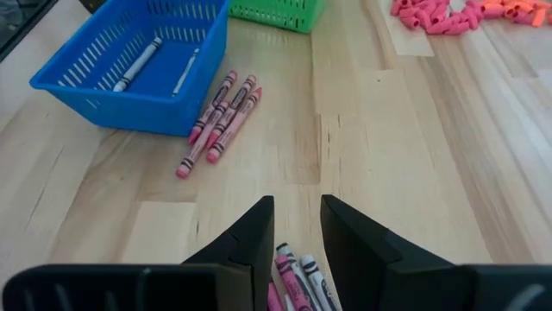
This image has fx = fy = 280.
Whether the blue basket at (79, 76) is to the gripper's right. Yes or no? no
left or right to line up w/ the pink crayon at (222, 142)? Left, that's it.
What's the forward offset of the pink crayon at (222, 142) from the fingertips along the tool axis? Roughly 12.3cm.
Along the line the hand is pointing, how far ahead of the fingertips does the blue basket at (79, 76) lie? Estimated 14.4cm.
